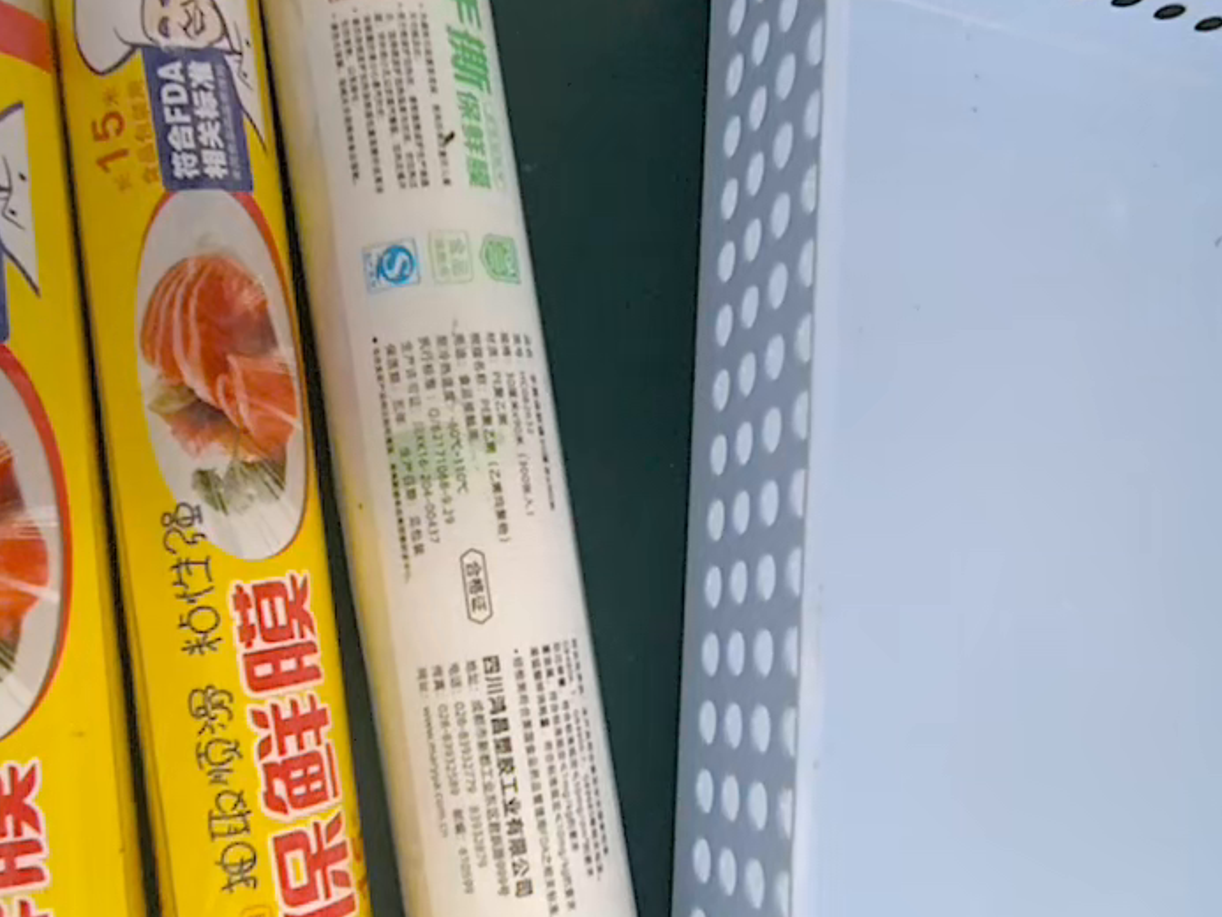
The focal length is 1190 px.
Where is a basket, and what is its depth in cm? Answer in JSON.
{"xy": [1106, 566], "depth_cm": 32.7}
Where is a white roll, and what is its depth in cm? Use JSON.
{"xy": [447, 420], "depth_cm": 23.1}
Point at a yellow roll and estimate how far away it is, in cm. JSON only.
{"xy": [224, 566], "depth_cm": 22.1}
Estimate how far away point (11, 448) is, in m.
0.21
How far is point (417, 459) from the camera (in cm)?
23.1
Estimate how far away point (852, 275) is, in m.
0.31
